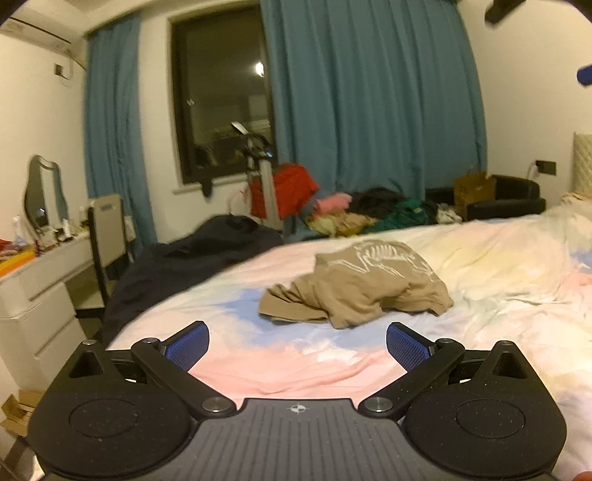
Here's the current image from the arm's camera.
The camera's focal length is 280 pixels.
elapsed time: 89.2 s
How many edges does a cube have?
12 edges
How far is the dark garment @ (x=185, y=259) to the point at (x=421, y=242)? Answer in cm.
65.8 cm.
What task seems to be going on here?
handling or folding clothes
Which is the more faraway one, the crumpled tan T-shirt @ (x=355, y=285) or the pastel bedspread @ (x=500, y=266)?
The pastel bedspread.
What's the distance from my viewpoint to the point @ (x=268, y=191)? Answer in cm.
126.6 cm.
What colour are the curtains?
The curtains are teal blue.
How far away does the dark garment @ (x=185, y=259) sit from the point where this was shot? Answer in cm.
66.1 cm.
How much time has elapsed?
The elapsed time is 89.2 seconds.
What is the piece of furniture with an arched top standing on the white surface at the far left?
a mirror
